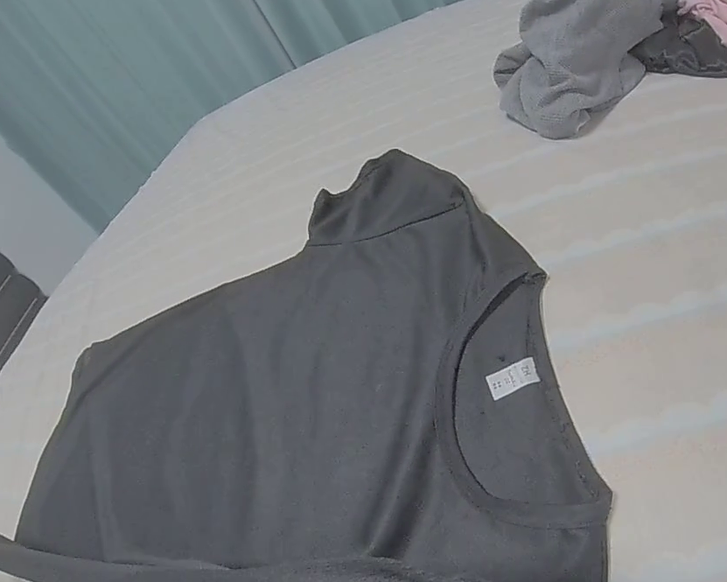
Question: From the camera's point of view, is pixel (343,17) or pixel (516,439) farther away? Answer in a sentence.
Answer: Ranking pixel (516,439) and pixel (343,17) by depth, the farther comes out as pixel (343,17).

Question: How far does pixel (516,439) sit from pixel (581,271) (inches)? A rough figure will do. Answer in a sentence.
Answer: From pixel (581,271) to pixel (516,439) it is 5 inches.

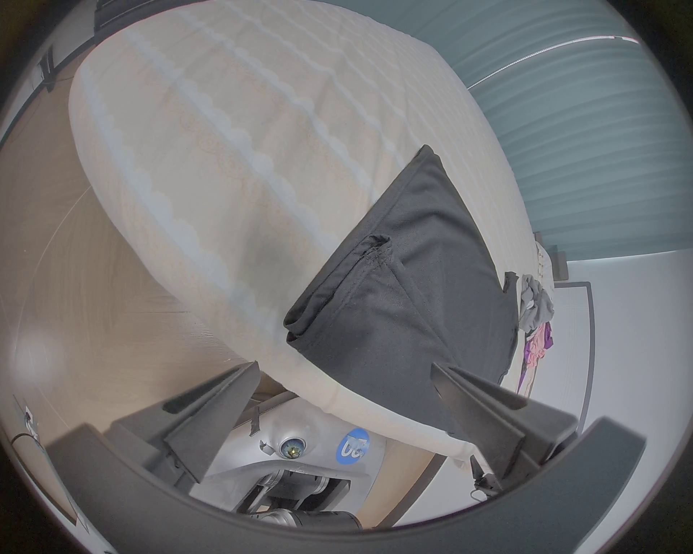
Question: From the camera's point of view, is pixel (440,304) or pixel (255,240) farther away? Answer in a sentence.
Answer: Ranking pixel (255,240) and pixel (440,304) by depth, the farther comes out as pixel (440,304).

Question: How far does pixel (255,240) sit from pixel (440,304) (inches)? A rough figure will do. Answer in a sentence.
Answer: From pixel (440,304) to pixel (255,240) it is 8 inches.

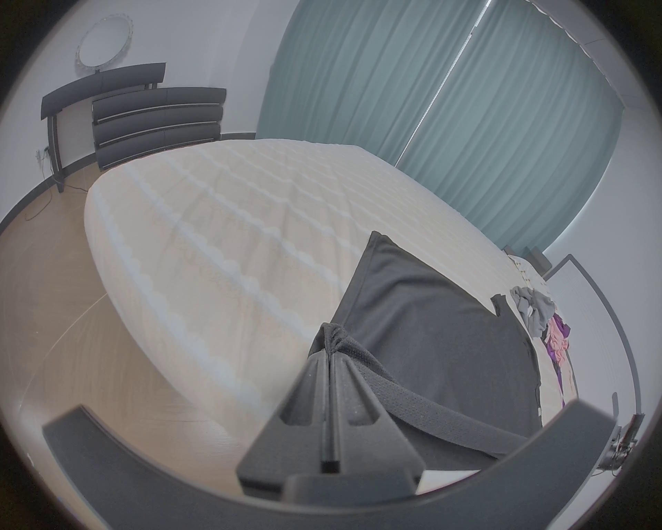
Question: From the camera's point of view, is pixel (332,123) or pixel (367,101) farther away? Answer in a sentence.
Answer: Ranking pixel (367,101) and pixel (332,123) by depth, the farther comes out as pixel (332,123).

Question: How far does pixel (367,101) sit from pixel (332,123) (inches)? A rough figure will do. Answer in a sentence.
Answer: From pixel (332,123) to pixel (367,101) it is 16 inches.

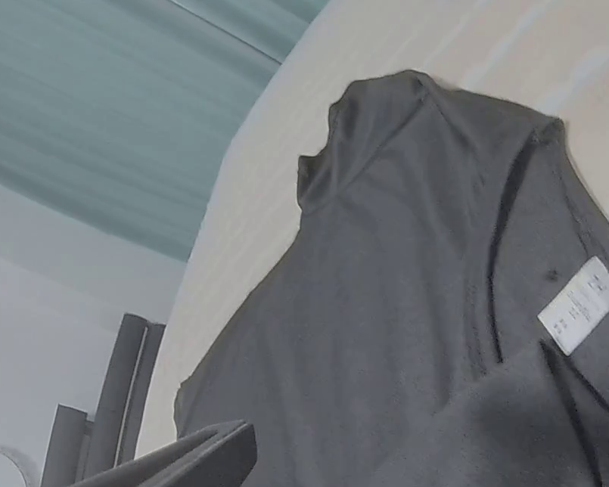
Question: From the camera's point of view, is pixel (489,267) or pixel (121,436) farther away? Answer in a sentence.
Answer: Ranking pixel (121,436) and pixel (489,267) by depth, the farther comes out as pixel (121,436).

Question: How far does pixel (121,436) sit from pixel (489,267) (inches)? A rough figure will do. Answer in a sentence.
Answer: From pixel (489,267) to pixel (121,436) it is 94 inches.

